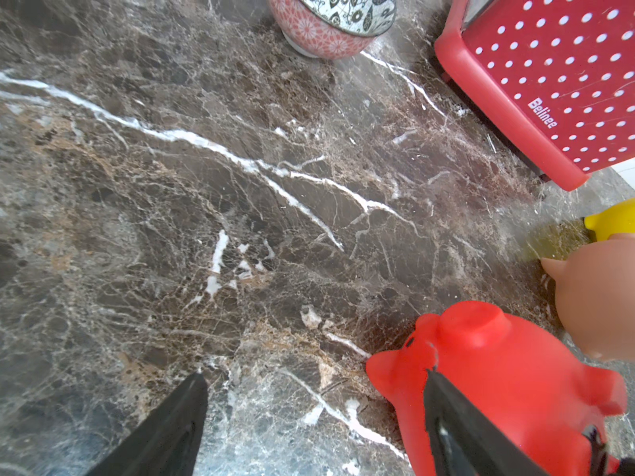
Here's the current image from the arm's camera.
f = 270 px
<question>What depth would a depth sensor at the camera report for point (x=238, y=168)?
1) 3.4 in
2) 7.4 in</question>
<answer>2</answer>
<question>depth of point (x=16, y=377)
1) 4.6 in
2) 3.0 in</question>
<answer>1</answer>
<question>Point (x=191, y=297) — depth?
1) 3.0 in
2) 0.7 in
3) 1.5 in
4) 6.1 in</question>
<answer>4</answer>
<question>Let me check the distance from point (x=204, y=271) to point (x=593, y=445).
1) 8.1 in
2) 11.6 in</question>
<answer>1</answer>
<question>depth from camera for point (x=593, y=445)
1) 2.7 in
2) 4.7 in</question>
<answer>2</answer>
